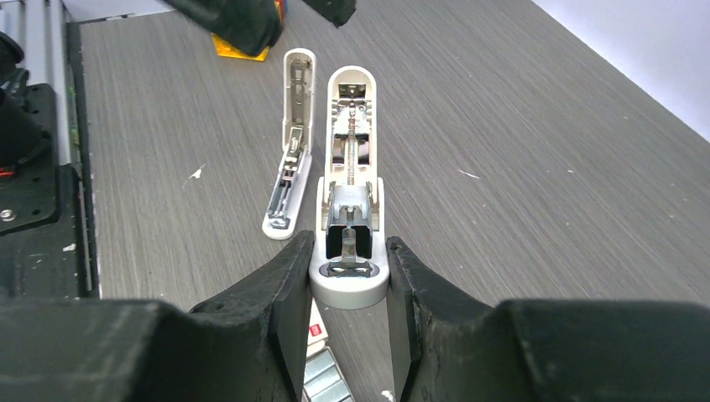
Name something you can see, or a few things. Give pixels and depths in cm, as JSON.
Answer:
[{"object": "stubby stapler", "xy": [352, 126], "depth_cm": 16.6}]

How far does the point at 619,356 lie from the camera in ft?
0.102

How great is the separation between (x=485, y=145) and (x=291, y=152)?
0.229 meters

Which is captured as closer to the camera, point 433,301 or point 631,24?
point 433,301

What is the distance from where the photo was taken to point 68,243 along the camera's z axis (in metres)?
0.325

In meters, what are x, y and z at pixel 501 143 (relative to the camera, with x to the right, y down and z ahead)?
(0.172, -0.070, 0.433)

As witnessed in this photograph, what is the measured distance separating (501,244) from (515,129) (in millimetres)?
169

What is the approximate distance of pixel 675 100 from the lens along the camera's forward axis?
1.607ft

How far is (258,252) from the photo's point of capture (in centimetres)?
33.4

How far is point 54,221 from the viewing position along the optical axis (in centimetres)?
33.5

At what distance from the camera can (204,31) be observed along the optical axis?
1.690 feet

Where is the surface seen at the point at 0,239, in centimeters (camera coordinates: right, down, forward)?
(-31.9, 3.4, 32.1)

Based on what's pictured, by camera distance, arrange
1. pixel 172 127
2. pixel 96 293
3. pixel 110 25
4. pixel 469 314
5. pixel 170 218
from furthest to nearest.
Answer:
pixel 110 25, pixel 172 127, pixel 170 218, pixel 96 293, pixel 469 314

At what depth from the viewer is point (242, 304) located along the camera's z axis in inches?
3.03

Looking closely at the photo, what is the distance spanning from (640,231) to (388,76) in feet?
1.126

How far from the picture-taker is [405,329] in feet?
0.299

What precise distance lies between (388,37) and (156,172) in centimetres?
37.1

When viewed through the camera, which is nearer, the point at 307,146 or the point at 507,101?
the point at 307,146
